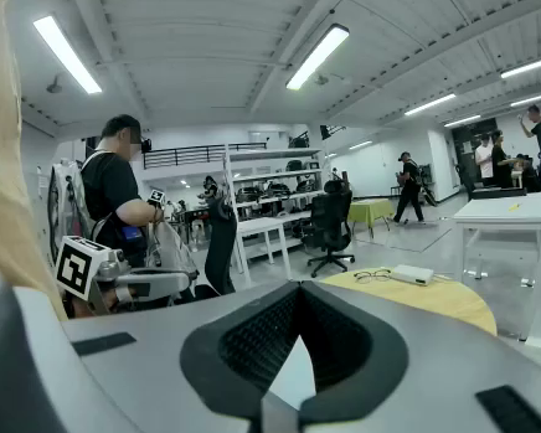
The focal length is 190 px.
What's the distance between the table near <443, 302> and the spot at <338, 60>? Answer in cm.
The straight-line distance between the table near <443, 302> and the spot at <338, 60> is 301.9 centimetres.
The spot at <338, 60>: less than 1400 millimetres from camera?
No
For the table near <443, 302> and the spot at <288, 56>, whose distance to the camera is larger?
When the table near <443, 302> and the spot at <288, 56> are compared by camera distance, the farther is the spot at <288, 56>.
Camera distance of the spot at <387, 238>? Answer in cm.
From the lens, the spot at <387, 238> is about 291.9 centimetres away.
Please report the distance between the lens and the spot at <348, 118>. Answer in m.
The z-distance from the camera to the spot at <348, 118> is 4.093 metres.
